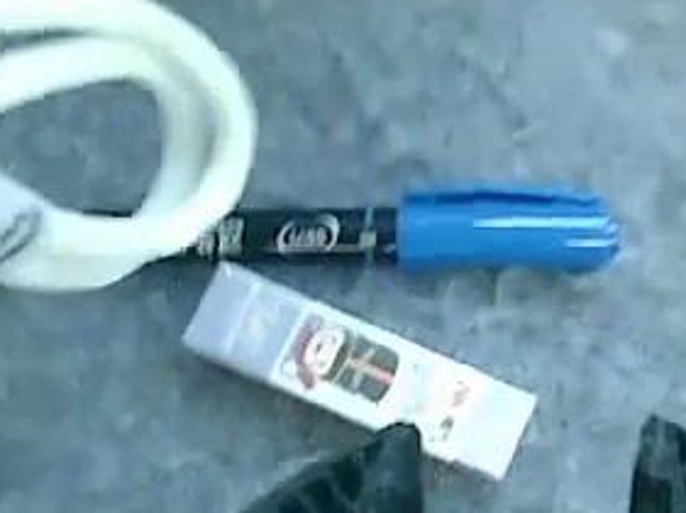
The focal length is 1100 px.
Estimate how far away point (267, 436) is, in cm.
20.3
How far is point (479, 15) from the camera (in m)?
0.225
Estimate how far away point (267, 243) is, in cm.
20.3
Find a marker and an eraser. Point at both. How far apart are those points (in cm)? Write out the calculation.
Marker: pixel (404, 235), depth ≈ 20.4 cm
Eraser: pixel (357, 374), depth ≈ 19.3 cm
Offset across the image ≈ 2.6 cm
Depth offset = 20.4 - 19.3 = 1.1 cm
Straight-line distance = sqrt(offset across the image^2 + depth offset^2) = sqrt(2.6^2 + 1.1^2) = 2.8 cm
